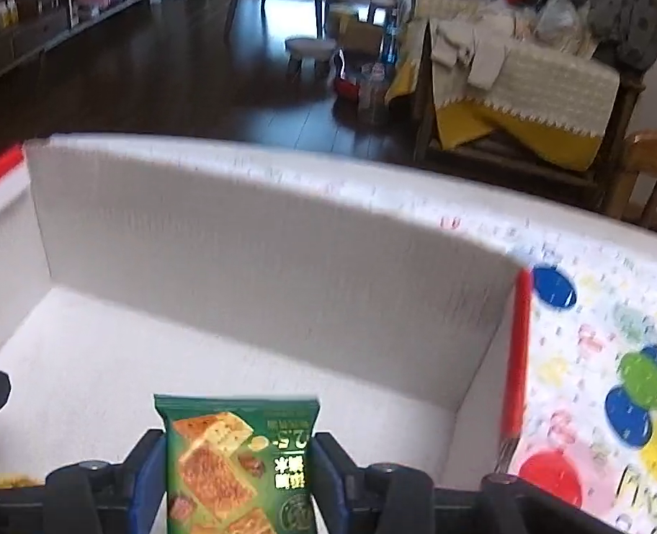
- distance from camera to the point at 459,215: 1.5 feet
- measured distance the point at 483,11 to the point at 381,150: 2.4 feet
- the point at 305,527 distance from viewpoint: 0.4 feet
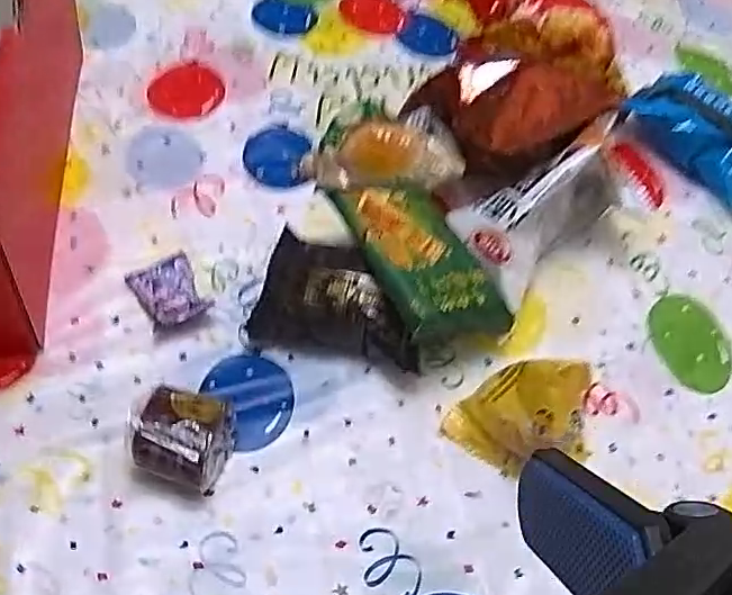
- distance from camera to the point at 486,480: 1.1 feet
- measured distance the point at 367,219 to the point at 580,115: 0.4 feet
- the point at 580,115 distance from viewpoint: 1.3 feet
